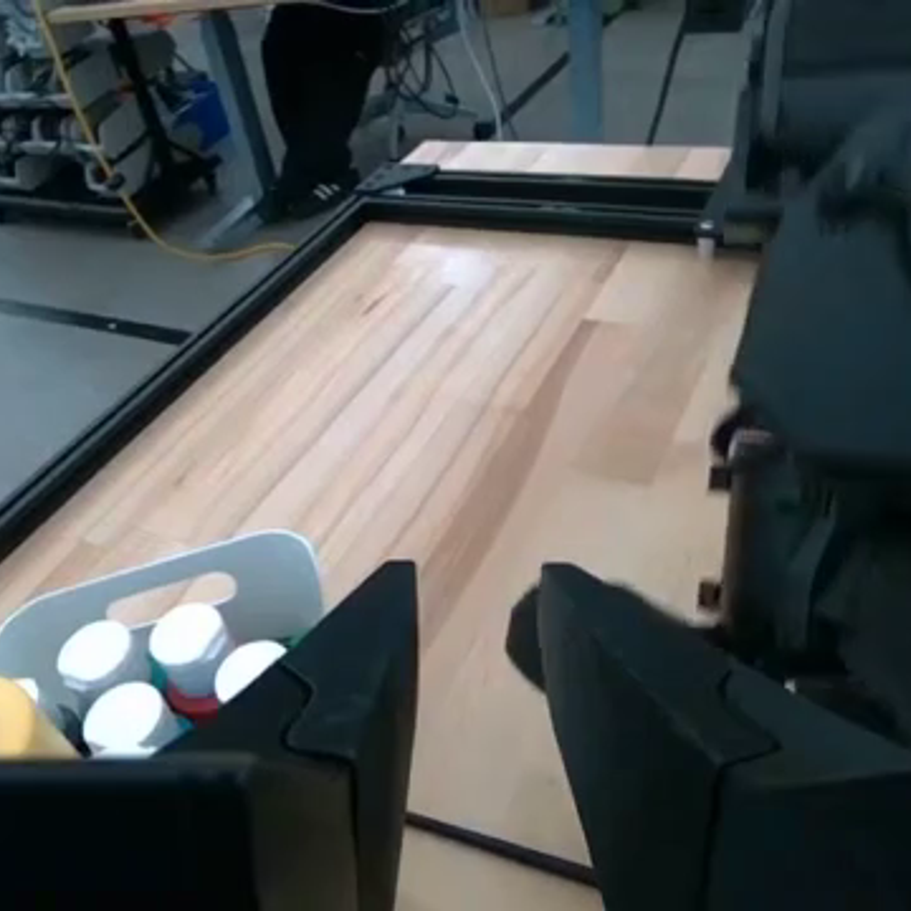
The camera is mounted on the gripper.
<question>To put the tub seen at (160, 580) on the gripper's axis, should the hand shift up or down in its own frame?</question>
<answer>down</answer>
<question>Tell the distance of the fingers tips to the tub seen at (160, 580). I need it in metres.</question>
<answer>0.272 metres</answer>
